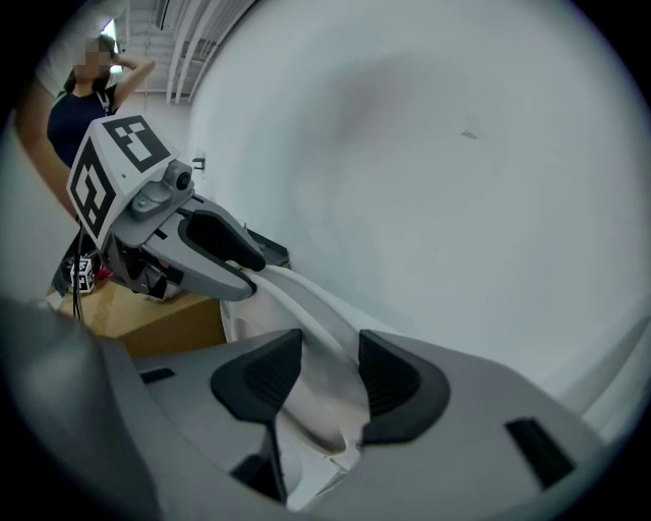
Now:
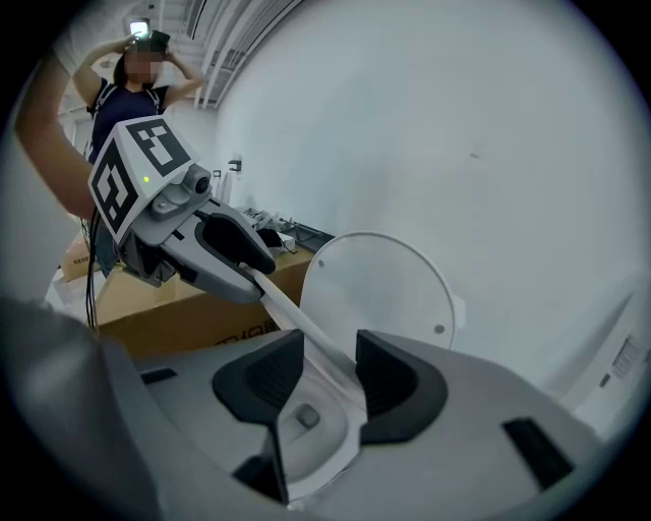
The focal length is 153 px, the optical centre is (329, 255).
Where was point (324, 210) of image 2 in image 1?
[276, 215]
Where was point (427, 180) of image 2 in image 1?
[400, 172]
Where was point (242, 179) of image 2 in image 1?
[205, 178]
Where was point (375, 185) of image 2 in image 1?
[329, 182]
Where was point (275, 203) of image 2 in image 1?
[232, 205]
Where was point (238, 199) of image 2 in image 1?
hidden
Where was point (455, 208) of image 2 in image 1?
[441, 214]
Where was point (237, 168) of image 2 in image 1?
[201, 166]
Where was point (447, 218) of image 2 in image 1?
[428, 229]
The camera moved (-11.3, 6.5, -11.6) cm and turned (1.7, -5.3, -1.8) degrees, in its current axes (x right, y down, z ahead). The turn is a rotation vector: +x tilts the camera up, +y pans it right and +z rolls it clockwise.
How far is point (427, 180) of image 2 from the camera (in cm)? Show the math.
Match in image 1: (400, 172)
Lens distortion: too large to triangulate
Depth by eye ≈ 35.3 cm
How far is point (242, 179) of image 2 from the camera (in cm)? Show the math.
Match in image 1: (205, 178)
Lens distortion: too large to triangulate
Depth by eye ≈ 130.7 cm
